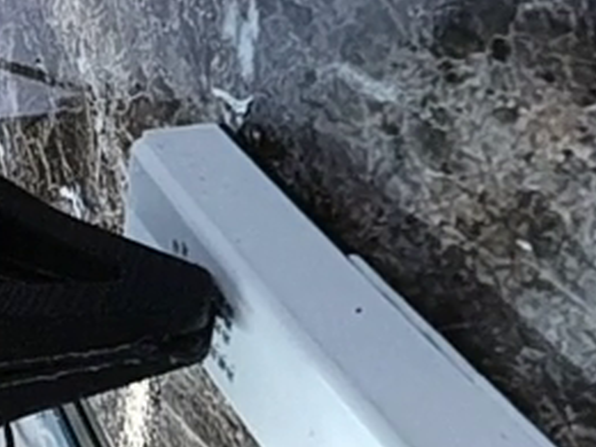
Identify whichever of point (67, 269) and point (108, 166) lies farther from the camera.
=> point (108, 166)
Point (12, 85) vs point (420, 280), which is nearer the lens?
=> point (420, 280)
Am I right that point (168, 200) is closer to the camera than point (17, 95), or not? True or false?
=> true
